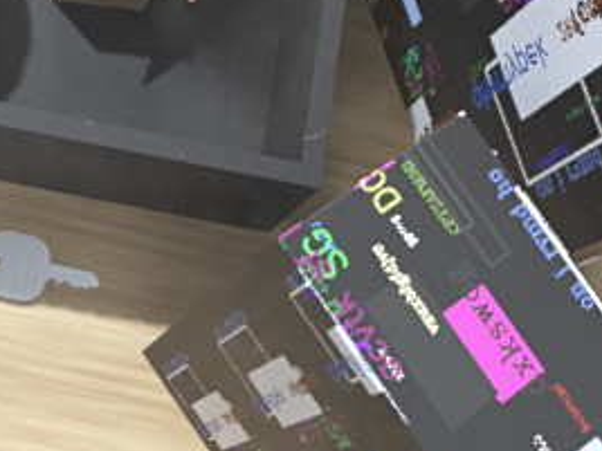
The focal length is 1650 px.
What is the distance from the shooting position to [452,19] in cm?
58.3

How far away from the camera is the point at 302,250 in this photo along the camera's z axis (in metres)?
0.405

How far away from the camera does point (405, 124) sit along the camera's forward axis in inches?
25.48

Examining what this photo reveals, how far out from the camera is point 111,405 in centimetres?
59.6

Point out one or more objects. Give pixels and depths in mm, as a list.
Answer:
- box [470,438]: 405 mm

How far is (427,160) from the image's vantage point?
41.8 cm
